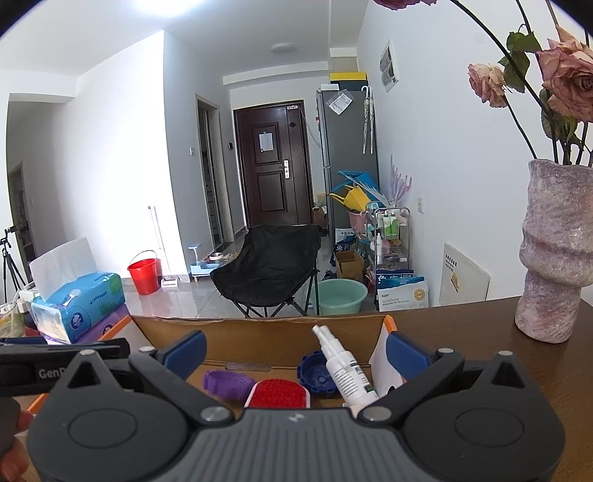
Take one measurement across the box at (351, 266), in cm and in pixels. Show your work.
Actual span ≈ 20.7 cm
Edge pixels: (336, 266), (364, 266)
Apparent span = 364 - 336 = 28 px
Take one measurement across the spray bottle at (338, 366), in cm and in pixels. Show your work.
Actual span ≈ 2.8 cm
Edge pixels: (329, 372), (354, 357)
Apparent span = √((354 - 329)² + (372 - 357)²) = 29 px
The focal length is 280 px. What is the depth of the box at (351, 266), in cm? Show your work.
Distance from the camera = focal length × actual span / apparent span = 280 × 20.7 / 28 = 207.0 cm
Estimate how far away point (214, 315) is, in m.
2.018
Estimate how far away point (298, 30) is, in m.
2.309
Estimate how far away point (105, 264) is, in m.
2.640
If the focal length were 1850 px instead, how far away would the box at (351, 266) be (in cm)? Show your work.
Distance from the camera = focal length × actual span / apparent span = 1850 × 20.7 / 28 = 1367.7 cm
